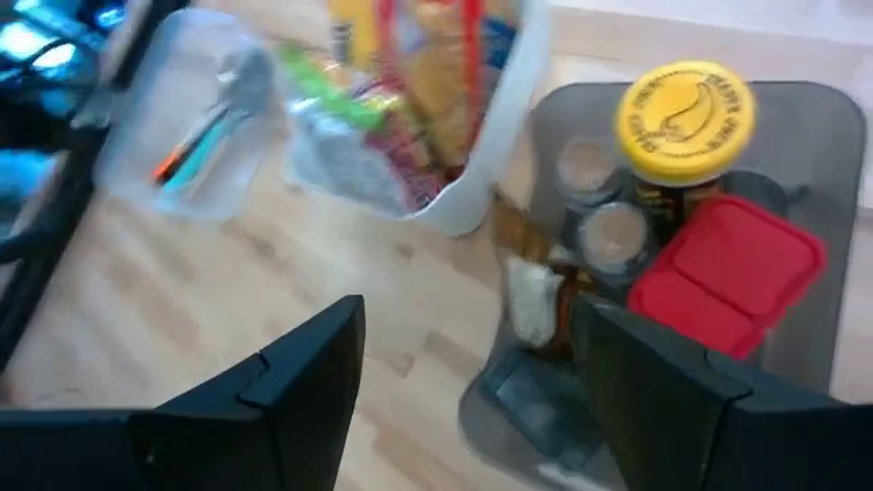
1. Is the red can sitting left or right of the fingertips?
That's right.
2. What translation, sideways and vertical only, points the jaws at the yellow-lidded jar?
Move 0.088 metres right and 0.040 metres up to align with the yellow-lidded jar.
3. how far forward along the tool axis is the yellow-lidded jar relative to the finger tips
0.081 metres more.
4. What distance along the pointing axis separates the jaws from the red can?
About 0.067 metres, forward only.
